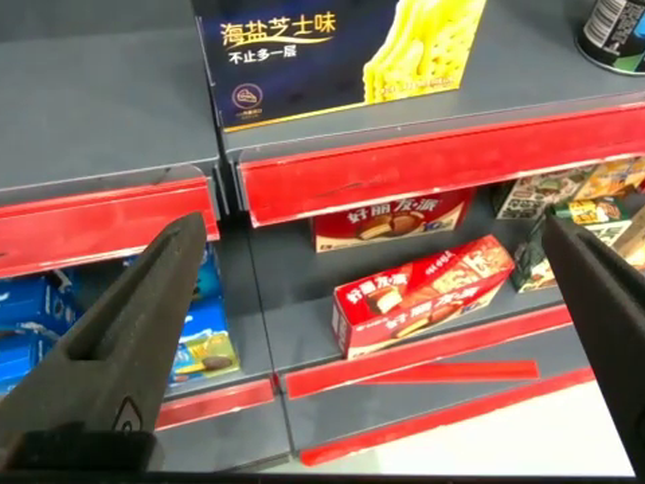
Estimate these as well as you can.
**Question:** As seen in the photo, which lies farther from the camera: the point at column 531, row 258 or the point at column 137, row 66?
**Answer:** the point at column 531, row 258

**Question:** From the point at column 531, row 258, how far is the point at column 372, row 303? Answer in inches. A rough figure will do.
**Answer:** ~10 inches

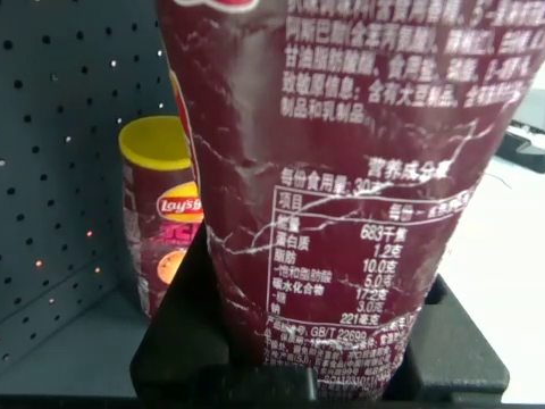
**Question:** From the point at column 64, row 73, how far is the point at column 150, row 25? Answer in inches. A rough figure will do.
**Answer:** ~4 inches

